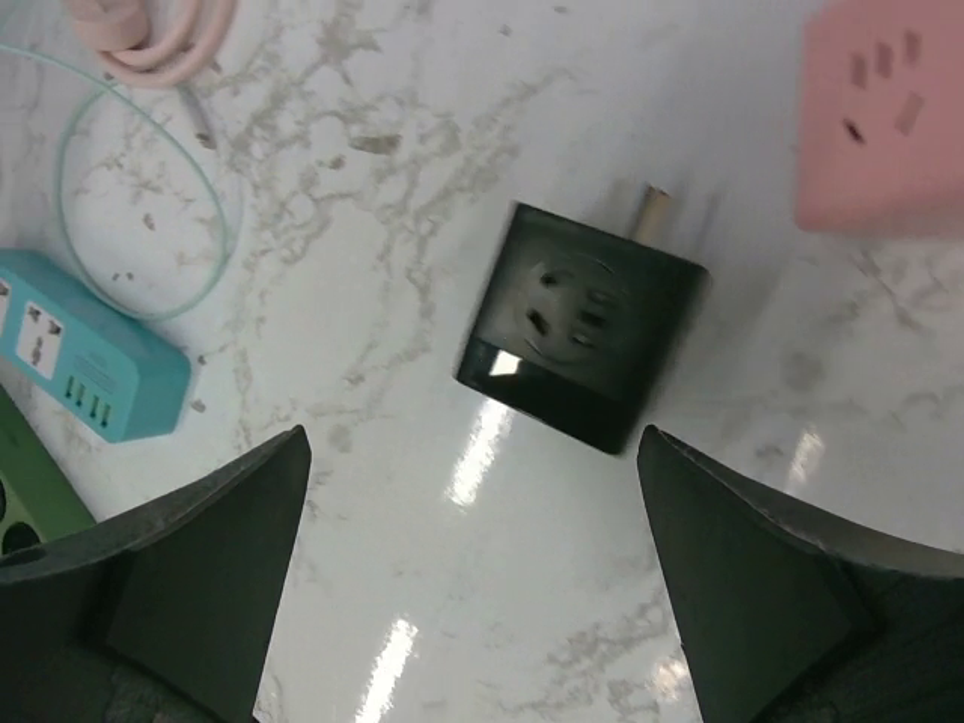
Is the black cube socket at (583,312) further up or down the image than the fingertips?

Up.

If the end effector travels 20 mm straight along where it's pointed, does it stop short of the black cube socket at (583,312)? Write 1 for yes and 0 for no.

1

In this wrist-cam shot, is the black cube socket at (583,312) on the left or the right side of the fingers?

Right.

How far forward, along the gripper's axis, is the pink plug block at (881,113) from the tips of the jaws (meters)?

0.052 m.

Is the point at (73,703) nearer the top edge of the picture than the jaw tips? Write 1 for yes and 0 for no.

0.

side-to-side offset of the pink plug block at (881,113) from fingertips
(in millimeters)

Right by 97 mm.

